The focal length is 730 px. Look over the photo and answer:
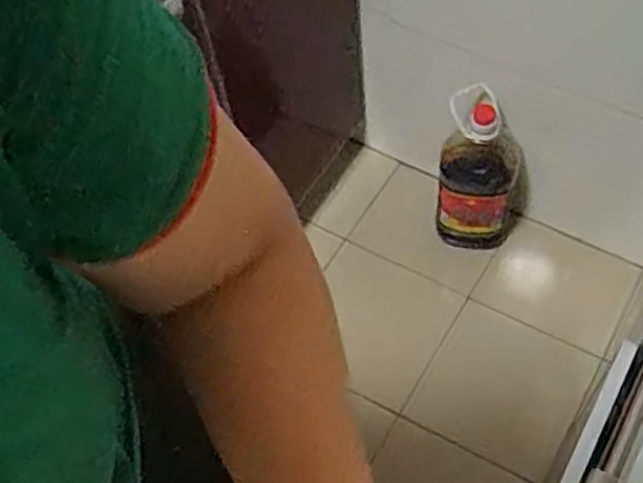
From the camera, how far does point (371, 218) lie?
1.684 meters

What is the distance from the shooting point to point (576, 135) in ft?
4.598

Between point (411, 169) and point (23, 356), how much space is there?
1.535 m

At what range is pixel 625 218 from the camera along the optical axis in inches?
57.59

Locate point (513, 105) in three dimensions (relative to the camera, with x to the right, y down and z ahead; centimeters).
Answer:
(38.4, -26.3, 143.8)

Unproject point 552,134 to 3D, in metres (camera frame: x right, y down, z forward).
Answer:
(0.462, -0.208, 1.431)

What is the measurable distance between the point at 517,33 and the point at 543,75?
0.090m

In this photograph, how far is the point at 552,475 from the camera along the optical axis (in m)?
1.256

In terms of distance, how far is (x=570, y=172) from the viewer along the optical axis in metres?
1.475

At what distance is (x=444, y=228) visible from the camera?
5.137ft

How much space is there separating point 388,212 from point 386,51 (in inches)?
13.54

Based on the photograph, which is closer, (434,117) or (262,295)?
(262,295)

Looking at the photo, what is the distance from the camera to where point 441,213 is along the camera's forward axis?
60.07 inches

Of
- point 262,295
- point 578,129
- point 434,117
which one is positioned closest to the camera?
point 262,295

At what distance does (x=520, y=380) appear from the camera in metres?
1.398

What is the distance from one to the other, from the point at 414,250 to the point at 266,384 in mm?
1282

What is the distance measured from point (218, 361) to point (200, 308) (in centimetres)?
2.6

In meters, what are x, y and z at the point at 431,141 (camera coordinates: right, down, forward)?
(0.252, -0.217, 1.635)

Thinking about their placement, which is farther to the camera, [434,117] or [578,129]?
[434,117]

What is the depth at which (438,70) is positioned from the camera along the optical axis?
1.479m

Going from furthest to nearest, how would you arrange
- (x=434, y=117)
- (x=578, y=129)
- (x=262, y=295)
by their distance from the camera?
1. (x=434, y=117)
2. (x=578, y=129)
3. (x=262, y=295)

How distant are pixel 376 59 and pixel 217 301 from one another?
1361 mm
